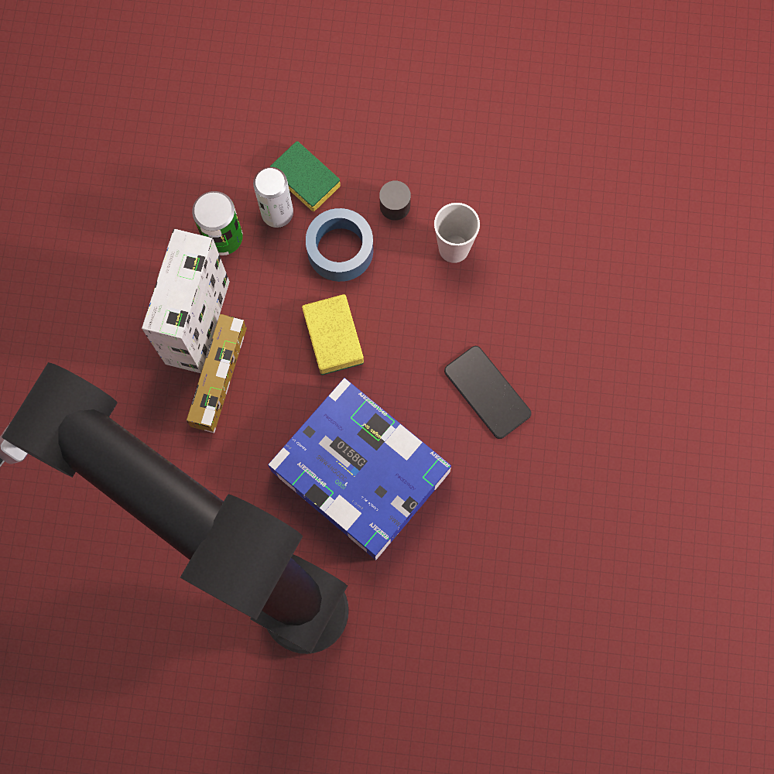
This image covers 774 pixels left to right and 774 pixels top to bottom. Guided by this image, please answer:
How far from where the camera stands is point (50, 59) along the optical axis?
223.2 centimetres

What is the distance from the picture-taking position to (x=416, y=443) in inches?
78.81

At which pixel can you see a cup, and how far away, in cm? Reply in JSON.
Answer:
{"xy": [456, 231], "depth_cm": 213.2}

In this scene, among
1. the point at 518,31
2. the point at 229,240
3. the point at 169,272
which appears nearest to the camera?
the point at 169,272

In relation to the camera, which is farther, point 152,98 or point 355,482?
point 152,98

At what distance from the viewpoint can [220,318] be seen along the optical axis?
2069mm

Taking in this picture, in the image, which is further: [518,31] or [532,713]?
[518,31]

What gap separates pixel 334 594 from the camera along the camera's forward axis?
1.82 m

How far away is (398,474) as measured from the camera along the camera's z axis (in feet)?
6.53

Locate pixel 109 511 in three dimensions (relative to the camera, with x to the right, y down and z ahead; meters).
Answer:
(-0.435, 0.195, 2.044)

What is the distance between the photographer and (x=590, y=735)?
6.422 ft

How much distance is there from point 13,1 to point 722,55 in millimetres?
1224

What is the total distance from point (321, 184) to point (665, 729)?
1014 mm

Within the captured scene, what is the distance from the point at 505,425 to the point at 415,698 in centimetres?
44.5

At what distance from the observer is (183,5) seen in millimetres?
2255

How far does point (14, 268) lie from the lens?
84.32 inches

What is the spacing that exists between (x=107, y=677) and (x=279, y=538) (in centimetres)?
68.2

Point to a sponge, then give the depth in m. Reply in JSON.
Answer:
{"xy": [306, 176], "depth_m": 2.147}

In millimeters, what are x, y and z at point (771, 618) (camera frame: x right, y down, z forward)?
(589, 354, 1997)
